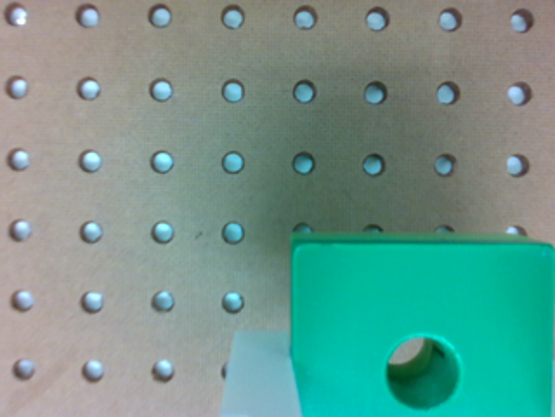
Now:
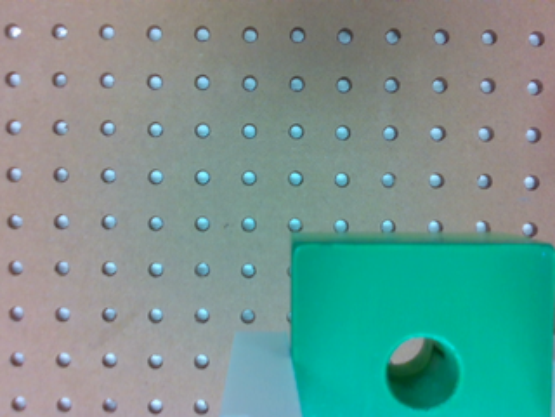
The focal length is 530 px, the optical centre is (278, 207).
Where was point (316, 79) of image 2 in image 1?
[332, 11]
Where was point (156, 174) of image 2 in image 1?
[92, 158]
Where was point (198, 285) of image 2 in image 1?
[157, 325]
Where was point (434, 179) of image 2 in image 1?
[510, 162]
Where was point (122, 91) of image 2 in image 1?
[37, 31]
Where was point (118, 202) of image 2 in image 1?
[34, 200]
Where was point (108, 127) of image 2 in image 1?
[17, 87]
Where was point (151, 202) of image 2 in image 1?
[84, 200]
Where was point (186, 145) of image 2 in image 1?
[136, 113]
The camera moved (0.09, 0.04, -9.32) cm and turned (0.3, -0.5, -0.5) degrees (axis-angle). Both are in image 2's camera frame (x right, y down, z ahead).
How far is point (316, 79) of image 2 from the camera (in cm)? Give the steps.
Same point in image 1: (332, 11)
Lens distortion: small
With the camera's turn undone = (332, 11) rotated by (-0.3, 0.5, 0.5) degrees = (338, 14)
Disparity in y = 14 − 79 = -65 px
Pixels from centre = 14 − 207 = -193 px
Depth = (focal length × move down − pixels from centre × move ahead) / disparity = (530 × 0.04 − (-193) × (-9.32)) / (-65) = (21.2 − 1798.76) / (-65) = -1777.56 / (-65) = 27.3 cm
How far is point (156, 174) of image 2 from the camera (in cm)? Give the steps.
Same point in image 1: (92, 158)
Lens distortion: small
With the camera's turn undone = (92, 158) rotated by (-0.3, 0.5, 0.5) degrees = (98, 159)
Disparity in x = 98 − 156 = -58 px
Pixels from centre = 98 − 278 = -180 px
Depth = (focal length × move right − pixels from centre × move ahead) / disparity = (530 × 0.09 − (-180) × (-9.32)) / (-58) = (47.7 − 1677.6) / (-58) = -1629.9 / (-58) = 28.1 cm
